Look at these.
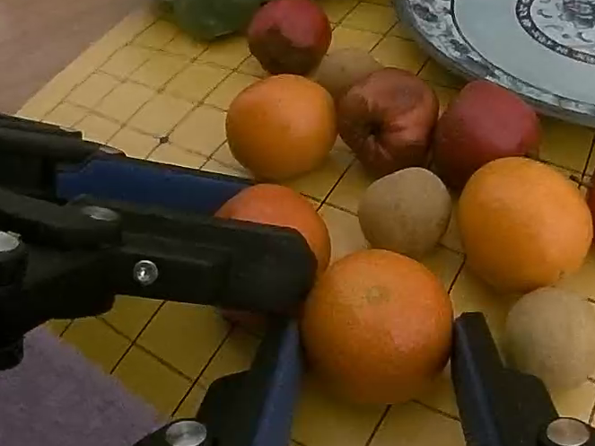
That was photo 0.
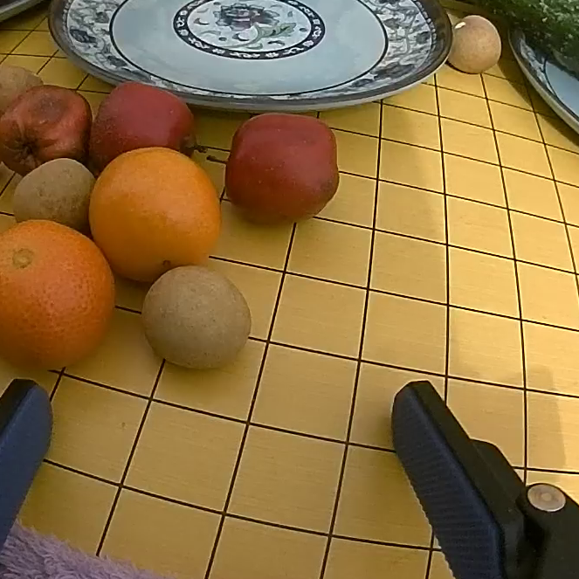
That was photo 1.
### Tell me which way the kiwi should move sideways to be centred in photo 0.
left

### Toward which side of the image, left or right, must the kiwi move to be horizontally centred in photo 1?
right

